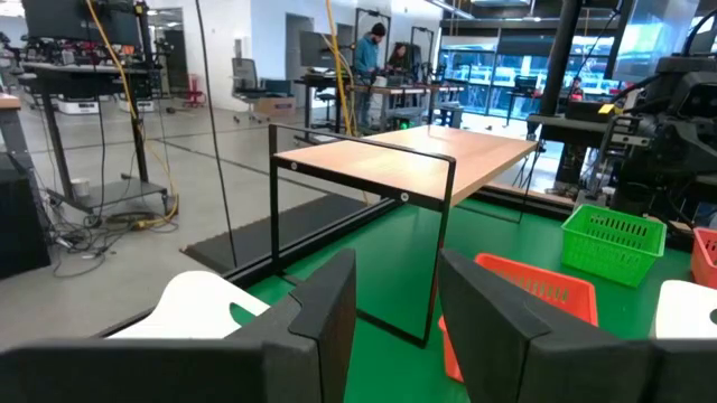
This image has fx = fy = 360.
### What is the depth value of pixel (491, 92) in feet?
14.2

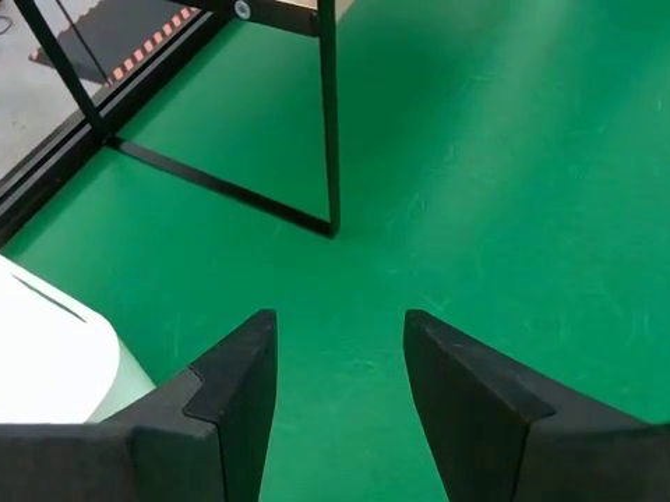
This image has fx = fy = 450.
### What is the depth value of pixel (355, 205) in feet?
1.0

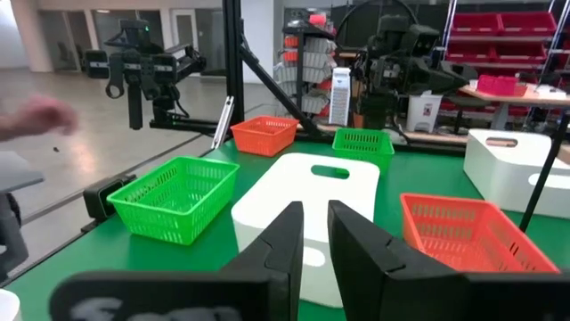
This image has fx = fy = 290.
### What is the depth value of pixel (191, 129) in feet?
2.8

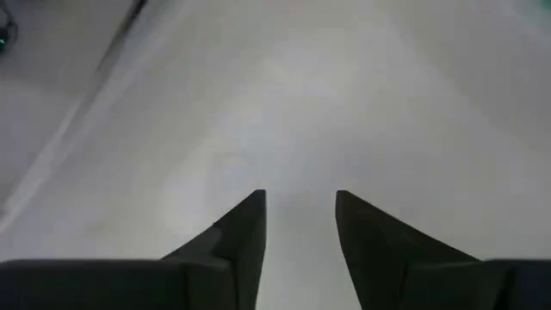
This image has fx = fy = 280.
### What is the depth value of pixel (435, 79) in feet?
0.4

